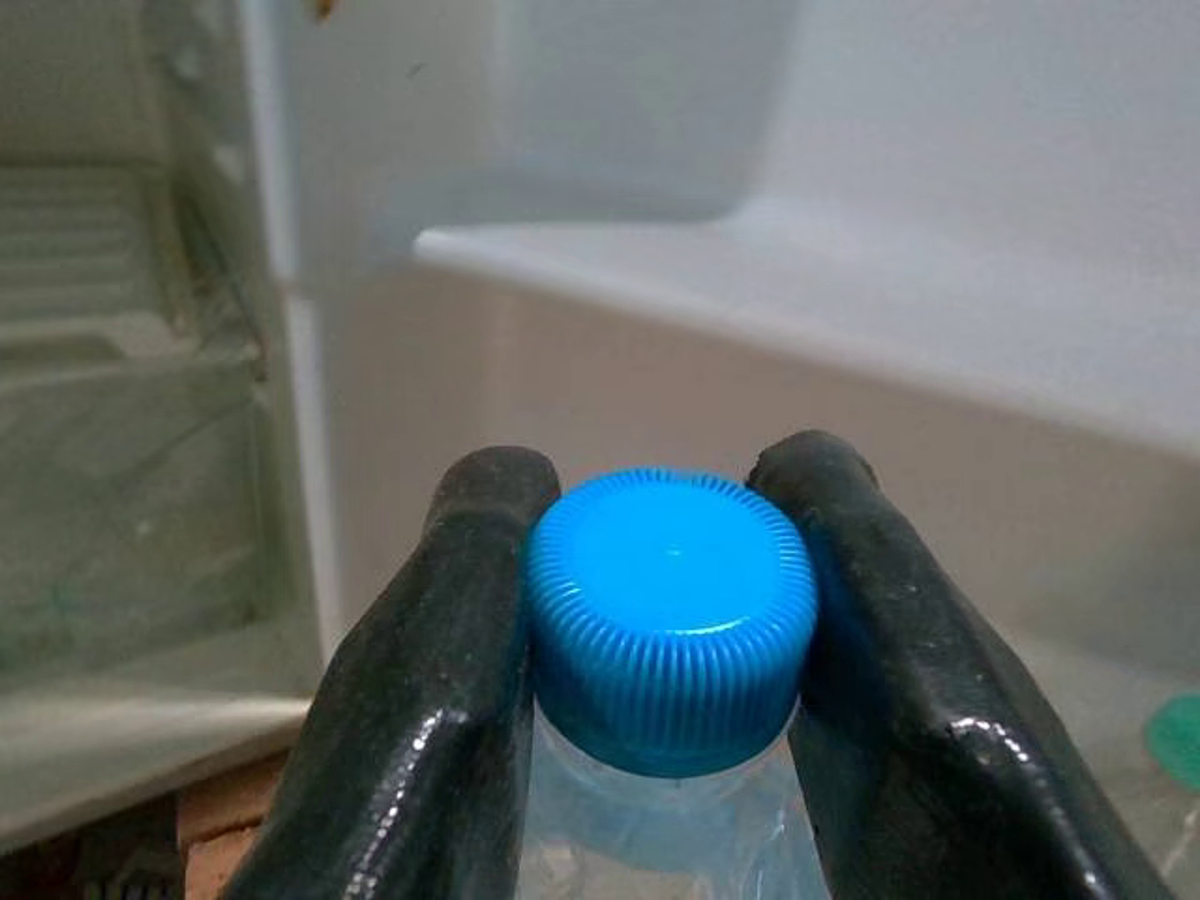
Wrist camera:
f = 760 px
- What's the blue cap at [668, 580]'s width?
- 2.6 centimeters
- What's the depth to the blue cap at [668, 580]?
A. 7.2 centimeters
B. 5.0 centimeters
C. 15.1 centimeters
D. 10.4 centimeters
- A
